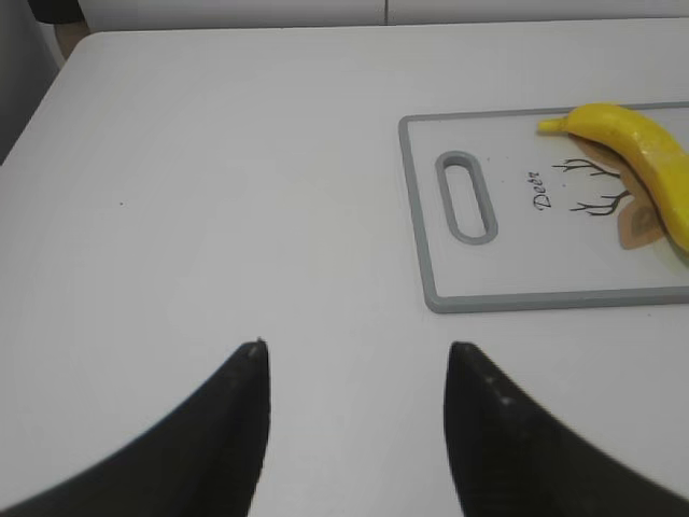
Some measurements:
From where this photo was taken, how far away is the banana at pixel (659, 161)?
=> 43.5 cm
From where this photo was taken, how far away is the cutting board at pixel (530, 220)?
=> 44.0 cm
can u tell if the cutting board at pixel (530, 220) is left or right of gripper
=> right
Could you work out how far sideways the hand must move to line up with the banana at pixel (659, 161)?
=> right by 25.0 cm
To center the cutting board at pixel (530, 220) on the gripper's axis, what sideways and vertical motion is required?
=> right by 14.8 cm / down by 6.4 cm
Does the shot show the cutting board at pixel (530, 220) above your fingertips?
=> yes
